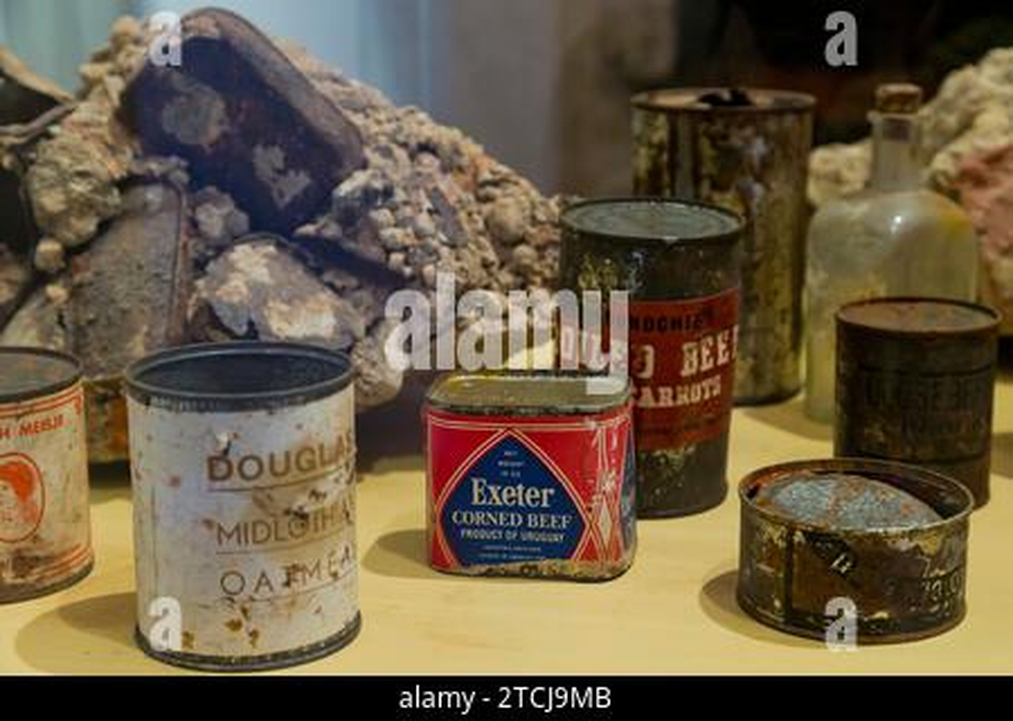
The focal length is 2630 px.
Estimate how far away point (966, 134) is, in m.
1.389
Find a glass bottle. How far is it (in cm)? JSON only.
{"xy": [883, 242], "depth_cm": 125.7}
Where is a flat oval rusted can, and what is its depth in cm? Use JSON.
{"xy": [854, 550], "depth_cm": 98.1}
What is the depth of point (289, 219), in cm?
118.4
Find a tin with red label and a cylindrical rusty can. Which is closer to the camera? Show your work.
Tin with red label: pixel (669, 334), depth ~ 111.5 cm
Cylindrical rusty can: pixel (244, 505), depth ~ 96.0 cm
Comparison: 96.0 < 111.5
Closer to the camera: cylindrical rusty can
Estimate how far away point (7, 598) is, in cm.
103.3
